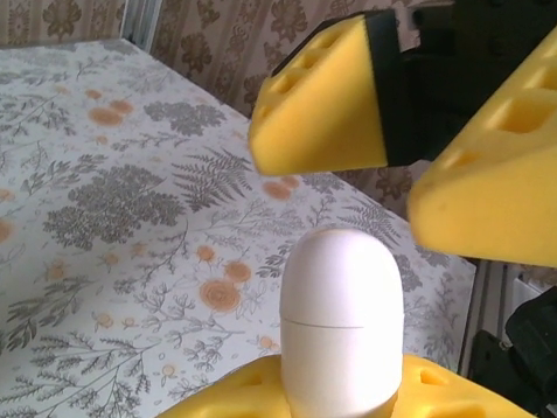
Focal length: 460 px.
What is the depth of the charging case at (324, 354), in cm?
7.3
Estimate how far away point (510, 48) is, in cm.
14.2
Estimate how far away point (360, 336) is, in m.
0.069
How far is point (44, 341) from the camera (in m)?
0.336
